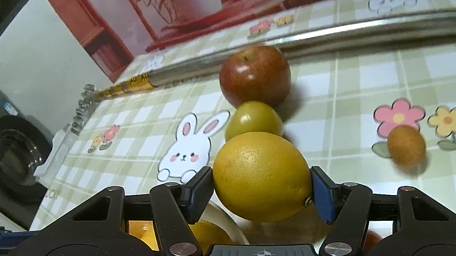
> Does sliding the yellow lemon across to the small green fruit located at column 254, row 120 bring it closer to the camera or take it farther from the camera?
farther
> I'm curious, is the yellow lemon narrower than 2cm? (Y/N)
N
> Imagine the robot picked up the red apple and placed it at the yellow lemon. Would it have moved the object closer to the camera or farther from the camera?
closer
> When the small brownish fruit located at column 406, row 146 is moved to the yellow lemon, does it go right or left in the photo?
left
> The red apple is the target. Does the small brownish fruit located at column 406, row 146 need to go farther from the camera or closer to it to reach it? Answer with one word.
farther
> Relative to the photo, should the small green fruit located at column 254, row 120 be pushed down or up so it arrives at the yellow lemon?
down
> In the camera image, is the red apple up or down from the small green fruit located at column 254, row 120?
up
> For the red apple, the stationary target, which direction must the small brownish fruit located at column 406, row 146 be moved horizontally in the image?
left
